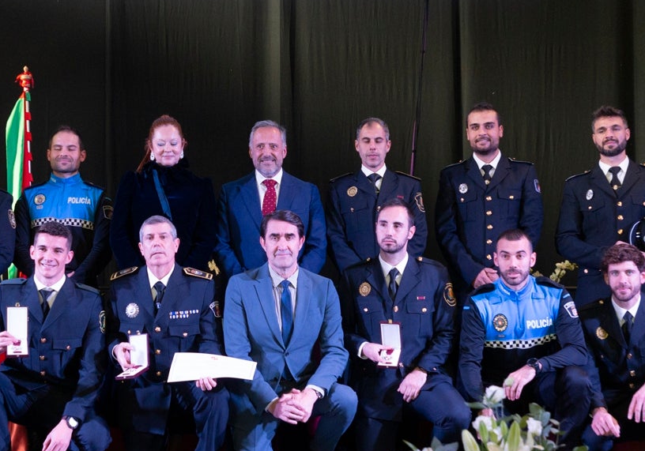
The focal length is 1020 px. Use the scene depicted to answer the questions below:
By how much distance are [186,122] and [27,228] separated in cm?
171

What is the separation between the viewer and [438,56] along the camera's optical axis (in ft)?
22.1

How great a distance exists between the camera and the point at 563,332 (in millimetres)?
4721

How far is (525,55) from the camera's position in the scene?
674cm

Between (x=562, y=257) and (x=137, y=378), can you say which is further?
(x=562, y=257)

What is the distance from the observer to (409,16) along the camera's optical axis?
6.70 meters

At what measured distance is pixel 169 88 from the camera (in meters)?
6.60

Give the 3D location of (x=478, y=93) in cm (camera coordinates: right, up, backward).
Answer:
(102, 86, -669)

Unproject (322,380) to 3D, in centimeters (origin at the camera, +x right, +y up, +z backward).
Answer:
(0, -67, -442)

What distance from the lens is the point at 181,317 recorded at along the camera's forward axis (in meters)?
4.64

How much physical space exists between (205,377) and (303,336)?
19.5 inches

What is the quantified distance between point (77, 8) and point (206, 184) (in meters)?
2.26

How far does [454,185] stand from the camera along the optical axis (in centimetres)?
535

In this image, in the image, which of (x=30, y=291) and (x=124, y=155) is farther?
(x=124, y=155)

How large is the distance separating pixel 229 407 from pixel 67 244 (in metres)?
1.05

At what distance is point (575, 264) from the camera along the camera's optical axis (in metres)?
5.45

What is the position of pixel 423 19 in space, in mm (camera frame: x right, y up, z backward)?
(644, 1322, -6537)

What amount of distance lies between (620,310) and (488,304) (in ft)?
2.08

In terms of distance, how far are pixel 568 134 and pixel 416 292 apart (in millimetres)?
2450

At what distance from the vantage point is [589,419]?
460 centimetres

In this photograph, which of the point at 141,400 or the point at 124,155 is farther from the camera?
the point at 124,155
